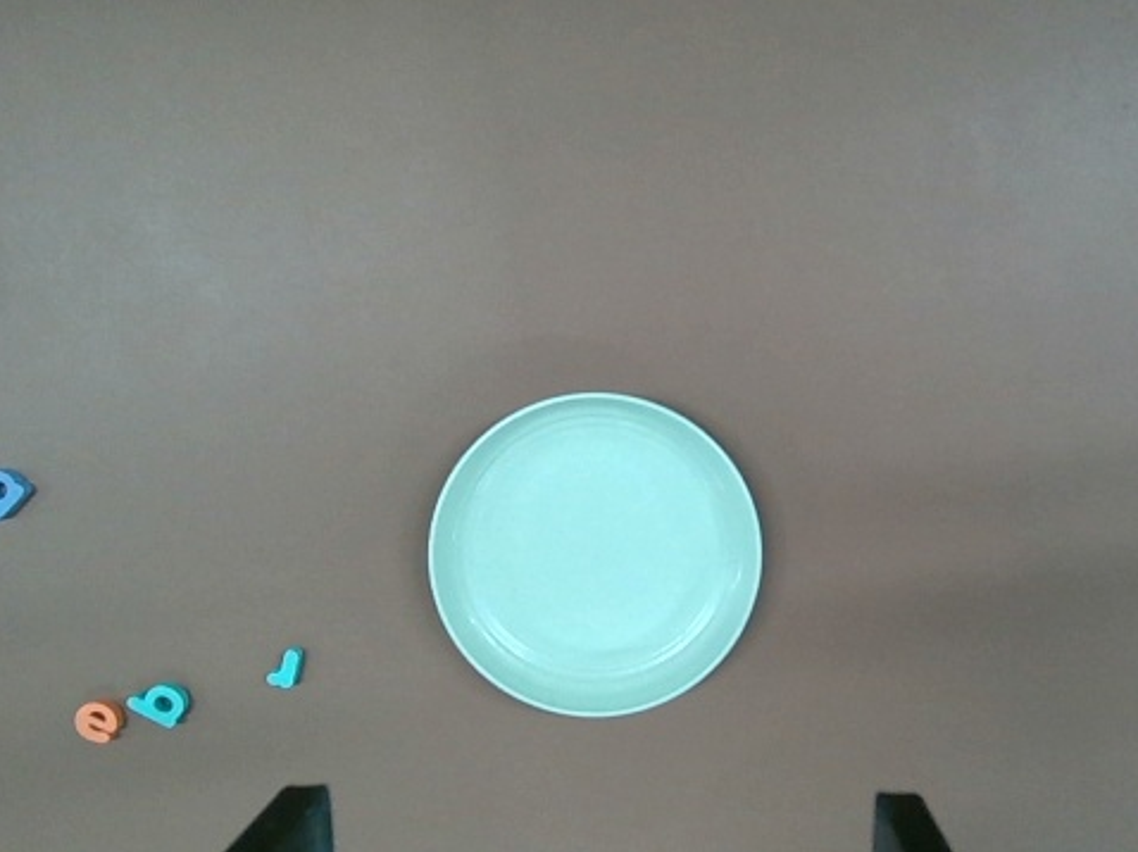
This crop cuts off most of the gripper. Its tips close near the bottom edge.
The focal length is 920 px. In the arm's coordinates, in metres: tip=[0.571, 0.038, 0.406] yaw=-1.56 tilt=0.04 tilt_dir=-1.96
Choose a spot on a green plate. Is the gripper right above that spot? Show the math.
Green plate: pixel (596, 555)
Where the gripper would land: (626, 489)
Gap right in the image ~ -0.019 m
Gap up in the image ~ -0.041 m
Image right, in the arm's axes = (cos(yaw), sin(yaw)) = (cos(-1.56), sin(-1.56)) = (0.011, -1.000)
Image up, in the arm's axes = (-sin(yaw), cos(yaw)) = (1.000, 0.011)
Move = gap right * image right + gap up * image up = -0.019 * (0.011, -1.000) + (-0.041) * (1.000, 0.011) = (-0.041, 0.019) m
Target = tip + move = (0.571, 0.038) + (-0.041, 0.019) = (0.530, 0.057) m
Length of the move = sqrt((-0.041)**2 + 0.019**2) = 0.045 m
Lined up (within 0.02 m)? 0.045 >= 0.02, so no
